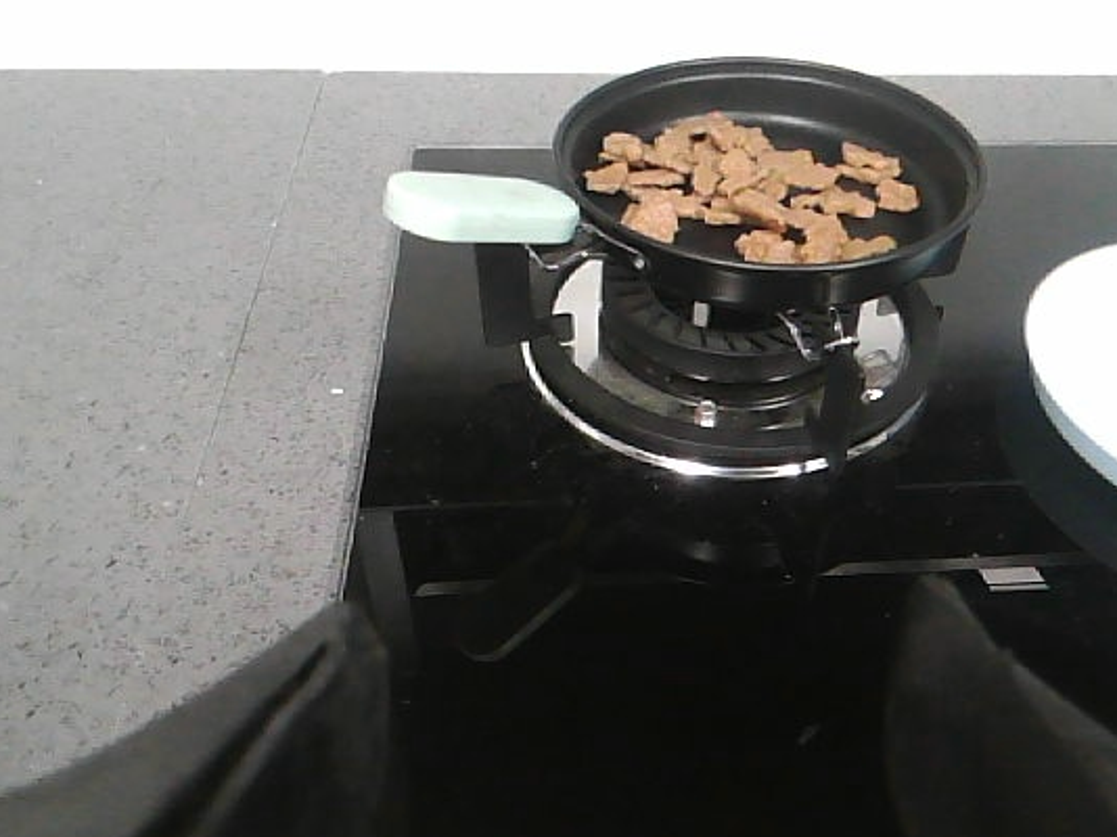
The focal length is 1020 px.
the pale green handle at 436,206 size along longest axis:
0.061 m
